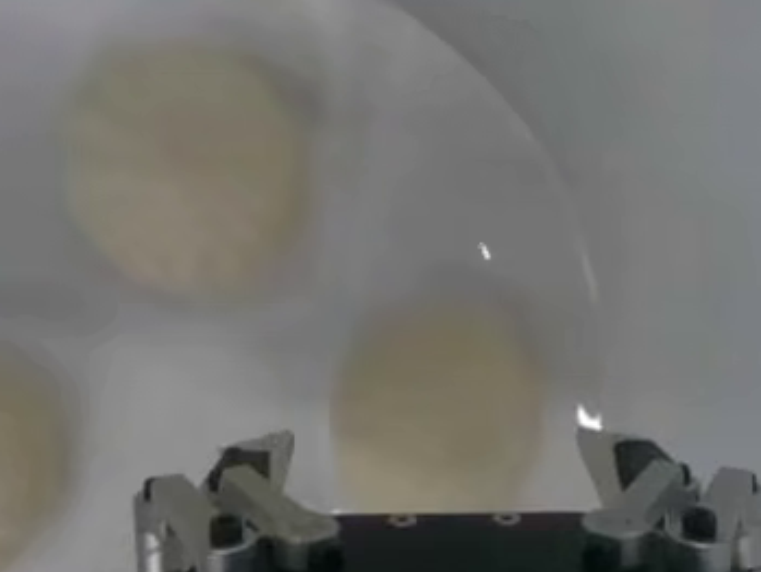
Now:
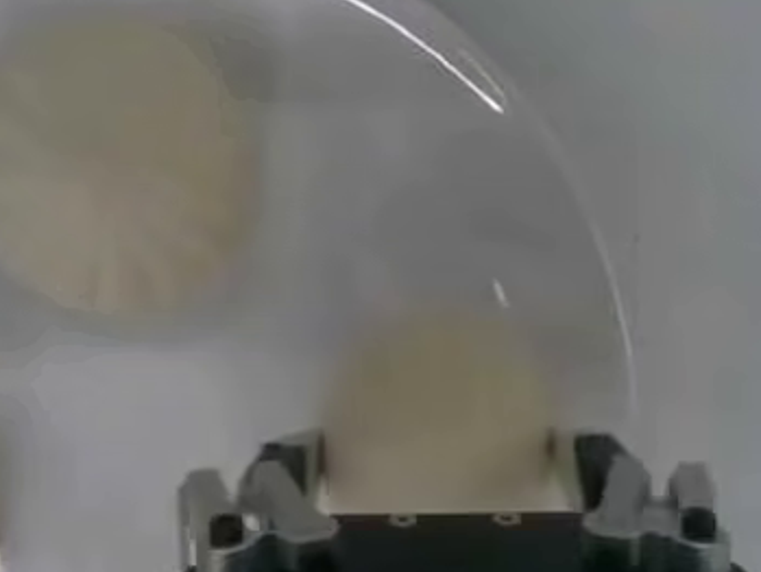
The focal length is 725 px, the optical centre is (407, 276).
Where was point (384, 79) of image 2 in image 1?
[409, 107]
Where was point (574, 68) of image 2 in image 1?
[569, 103]
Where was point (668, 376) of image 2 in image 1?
[638, 370]
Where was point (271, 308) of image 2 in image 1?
[306, 295]
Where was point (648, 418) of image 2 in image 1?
[620, 405]
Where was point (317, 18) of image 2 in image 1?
[356, 54]
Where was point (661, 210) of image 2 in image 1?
[639, 228]
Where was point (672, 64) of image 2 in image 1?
[654, 103]
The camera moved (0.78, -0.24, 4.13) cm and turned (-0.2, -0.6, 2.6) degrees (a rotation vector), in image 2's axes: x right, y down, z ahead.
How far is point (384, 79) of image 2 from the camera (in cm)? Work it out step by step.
Same point in image 1: (409, 107)
Lens distortion: small
Without the rotation = (409, 107) rotated by (0.2, 0.6, -2.6) degrees = (409, 104)
Disparity in x = 409 - 384 = 25 px
Pixels from centre = 409 - 407 = 2 px
Depth = (focal length * move right - pixels from centre * move ahead) / disparity = (725 * 0.78 - 2 * 4.13) / 25 = (565.5 - 8.26) / 25 = 557.24 / 25 = 22.3 cm
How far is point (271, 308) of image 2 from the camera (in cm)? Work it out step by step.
Same point in image 1: (306, 295)
Lens distortion: small
Without the rotation = (306, 295) rotated by (0.2, 0.6, -2.6) degrees = (315, 297)
Disparity in x = 315 - 271 = 44 px
Pixels from centre = 315 - 407 = -92 px
Depth = (focal length * move right - pixels from centre * move ahead) / disparity = (725 * 0.78 - (-92) * 4.13) / 44 = (565.5 - (-379.96)) / 44 = 945.46 / 44 = 21.5 cm
